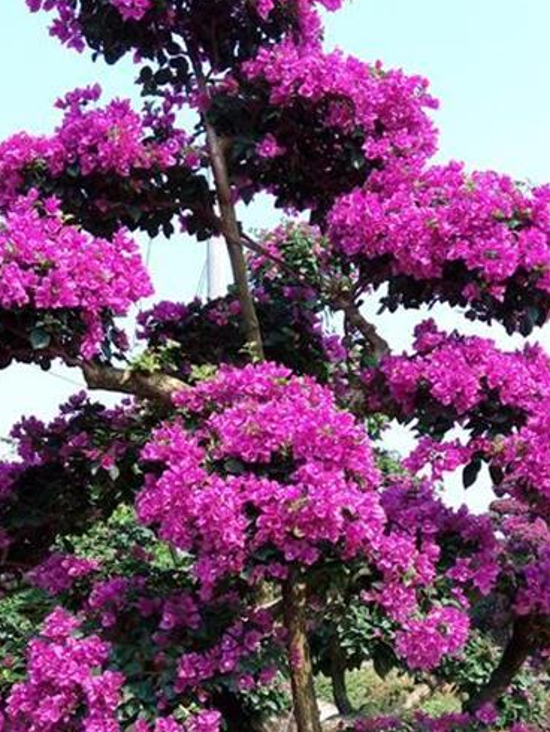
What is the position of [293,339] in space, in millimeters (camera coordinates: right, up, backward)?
(61, 83, -3688)

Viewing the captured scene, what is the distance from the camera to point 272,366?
274cm

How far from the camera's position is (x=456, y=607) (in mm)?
2771

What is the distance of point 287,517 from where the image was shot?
2.38m

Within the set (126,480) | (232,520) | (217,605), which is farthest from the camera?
(126,480)

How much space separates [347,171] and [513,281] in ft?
2.29

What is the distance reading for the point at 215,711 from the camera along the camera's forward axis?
283 cm

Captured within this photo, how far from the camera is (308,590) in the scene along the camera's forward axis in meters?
2.83

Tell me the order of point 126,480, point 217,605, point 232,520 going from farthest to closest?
point 126,480 > point 217,605 > point 232,520

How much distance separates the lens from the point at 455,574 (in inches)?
112

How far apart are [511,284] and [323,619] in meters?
1.23

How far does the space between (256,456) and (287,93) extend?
4.12ft

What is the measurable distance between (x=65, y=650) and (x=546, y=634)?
1.37 metres

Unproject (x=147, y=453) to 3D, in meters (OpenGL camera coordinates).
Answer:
(-0.30, -0.21, -2.62)

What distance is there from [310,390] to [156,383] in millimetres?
537

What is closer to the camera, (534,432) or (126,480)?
(534,432)

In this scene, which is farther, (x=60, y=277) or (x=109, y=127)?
(x=109, y=127)

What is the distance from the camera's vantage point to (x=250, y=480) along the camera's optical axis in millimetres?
2434

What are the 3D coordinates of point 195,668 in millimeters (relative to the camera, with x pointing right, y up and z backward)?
(-196, -740, -2656)

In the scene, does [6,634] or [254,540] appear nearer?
[254,540]

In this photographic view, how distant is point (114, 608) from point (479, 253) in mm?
1321

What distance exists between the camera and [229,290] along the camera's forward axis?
3.87 meters

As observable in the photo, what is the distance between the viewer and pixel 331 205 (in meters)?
3.56
